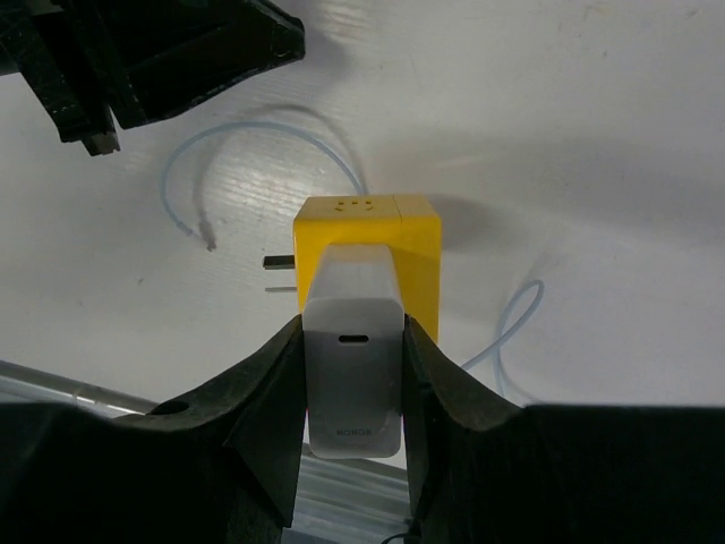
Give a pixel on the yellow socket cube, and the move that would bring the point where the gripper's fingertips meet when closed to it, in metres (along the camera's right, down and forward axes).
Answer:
[415,244], offset (0.022, -0.028, 0.022)

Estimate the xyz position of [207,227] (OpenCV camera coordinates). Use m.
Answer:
(-0.110, -0.029, 0.299)

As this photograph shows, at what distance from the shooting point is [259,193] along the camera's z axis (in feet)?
0.934

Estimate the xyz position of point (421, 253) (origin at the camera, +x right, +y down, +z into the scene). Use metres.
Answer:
(0.020, -0.006, 0.173)

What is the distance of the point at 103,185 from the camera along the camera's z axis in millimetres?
296

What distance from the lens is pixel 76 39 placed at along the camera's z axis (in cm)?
15.3

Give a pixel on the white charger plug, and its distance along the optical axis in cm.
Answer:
(354,363), 12.6 cm

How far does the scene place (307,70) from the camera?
25.3 centimetres

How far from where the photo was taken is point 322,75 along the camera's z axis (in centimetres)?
25.3

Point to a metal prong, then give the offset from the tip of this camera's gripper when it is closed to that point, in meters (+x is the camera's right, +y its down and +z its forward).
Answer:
[278, 263], offset (-0.056, -0.023, 0.146)

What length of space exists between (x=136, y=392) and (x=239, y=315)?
0.127 meters

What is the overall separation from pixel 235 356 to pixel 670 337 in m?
0.304

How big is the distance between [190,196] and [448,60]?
181 mm

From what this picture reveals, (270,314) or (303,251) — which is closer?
(303,251)

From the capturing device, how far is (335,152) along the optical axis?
269mm

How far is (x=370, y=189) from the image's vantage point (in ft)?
0.904

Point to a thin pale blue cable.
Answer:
(256, 125)

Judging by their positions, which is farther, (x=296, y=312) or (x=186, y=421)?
(x=296, y=312)

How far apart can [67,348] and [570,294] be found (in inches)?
15.09

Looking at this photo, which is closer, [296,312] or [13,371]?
[296,312]

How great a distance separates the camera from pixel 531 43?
23.5 cm
